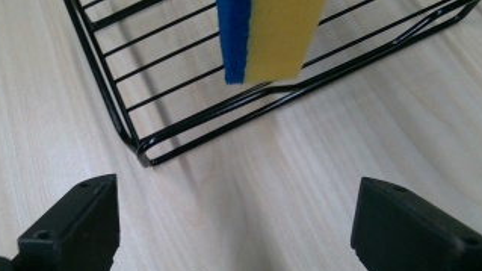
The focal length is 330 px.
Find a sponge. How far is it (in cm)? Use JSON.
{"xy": [266, 15], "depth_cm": 11.1}
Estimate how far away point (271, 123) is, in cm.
18.5
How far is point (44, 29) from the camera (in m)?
0.22
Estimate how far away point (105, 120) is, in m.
0.20
